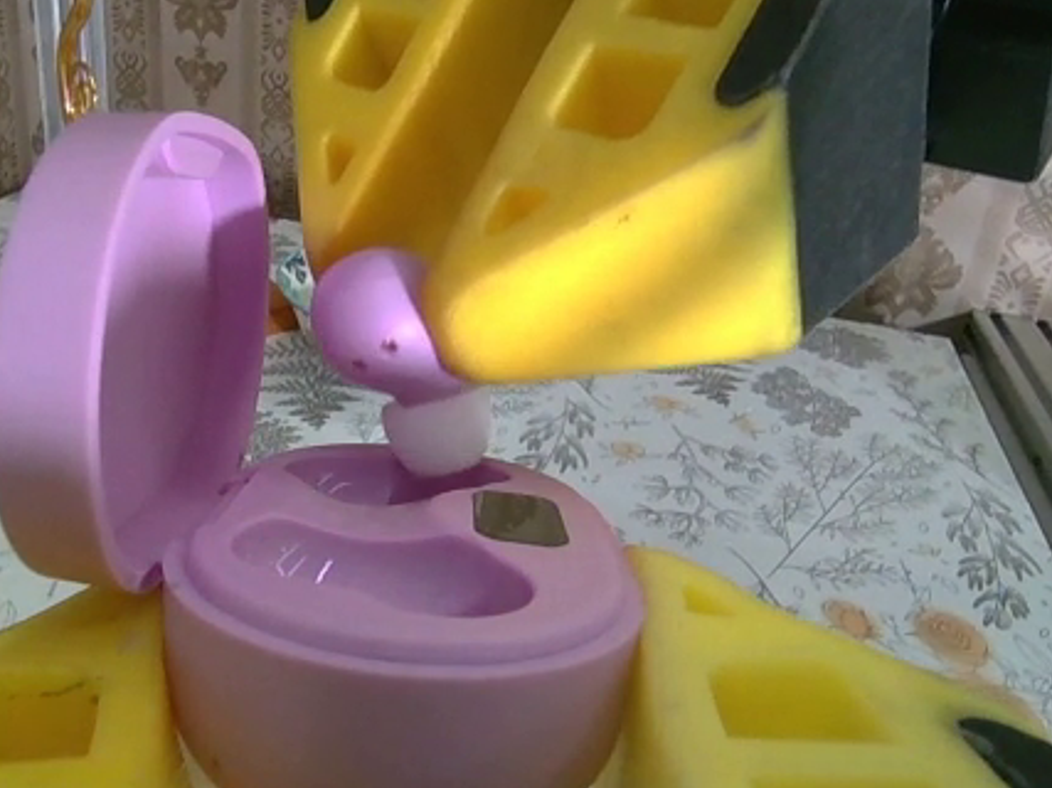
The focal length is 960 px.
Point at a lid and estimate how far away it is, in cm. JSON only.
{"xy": [126, 321], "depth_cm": 8.5}
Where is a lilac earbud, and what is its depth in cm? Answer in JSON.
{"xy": [368, 326], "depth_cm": 9.6}
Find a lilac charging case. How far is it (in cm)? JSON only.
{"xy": [400, 648], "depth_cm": 6.3}
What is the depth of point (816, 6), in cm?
8.4
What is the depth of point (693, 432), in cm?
51.0
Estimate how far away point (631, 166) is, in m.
0.09
